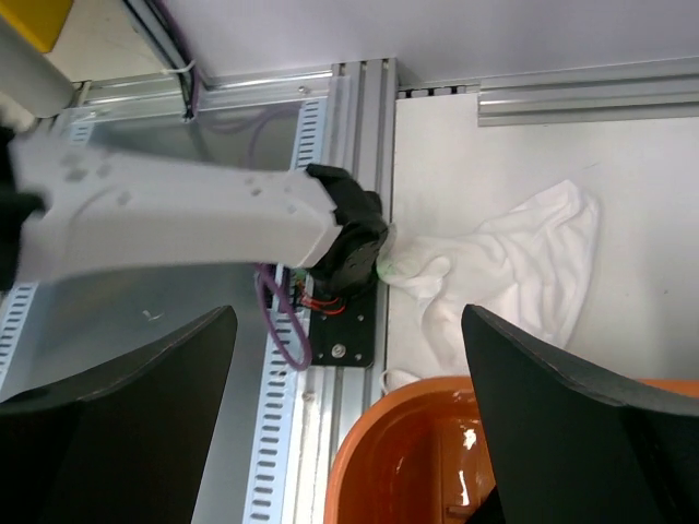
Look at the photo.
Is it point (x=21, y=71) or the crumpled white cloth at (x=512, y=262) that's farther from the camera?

It's point (x=21, y=71).

